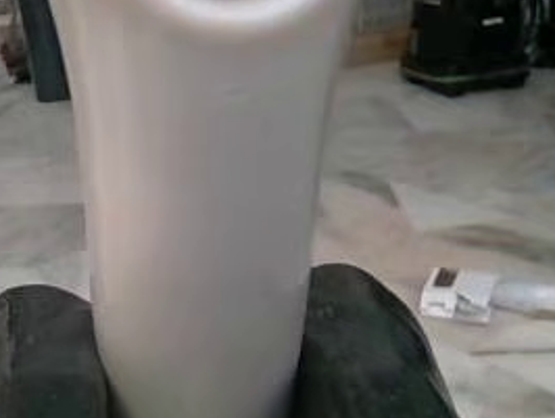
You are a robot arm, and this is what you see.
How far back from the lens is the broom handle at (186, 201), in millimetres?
69 millimetres
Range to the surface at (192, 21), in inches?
2.4 inches
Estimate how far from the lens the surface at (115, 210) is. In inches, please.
2.8 inches
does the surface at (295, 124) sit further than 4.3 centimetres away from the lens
Yes
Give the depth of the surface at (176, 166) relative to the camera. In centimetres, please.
6.8 centimetres
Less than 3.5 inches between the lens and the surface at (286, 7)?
Yes
